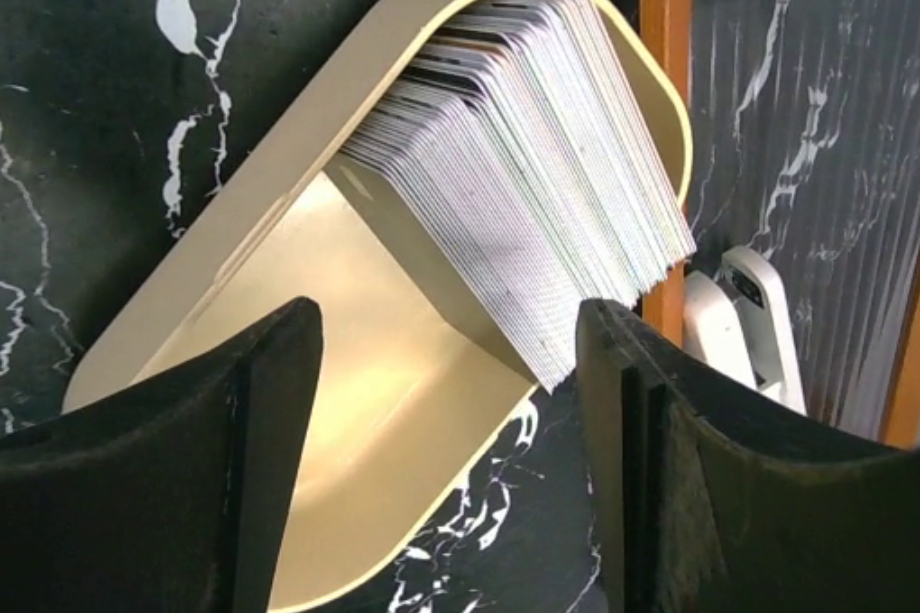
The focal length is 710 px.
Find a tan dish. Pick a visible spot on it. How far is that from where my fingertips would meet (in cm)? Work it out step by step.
Where the fingertips would meet: at (447, 310), depth ≈ 14.9 cm
Tan dish: at (415, 395), depth ≈ 23.2 cm
Ahead = object depth - fingertip depth = 23.2 - 14.9 = 8.3 cm
Right of the fingertips ≈ -1.5 cm
Down from the fingertips ≈ 3.7 cm
Straight-line distance = √(ahead² + right² + down²) = √(8.3² + (-1.5)² + 3.7²) = 9.2 cm
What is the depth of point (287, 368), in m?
0.120
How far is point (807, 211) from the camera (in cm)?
30.6
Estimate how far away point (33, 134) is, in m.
0.163
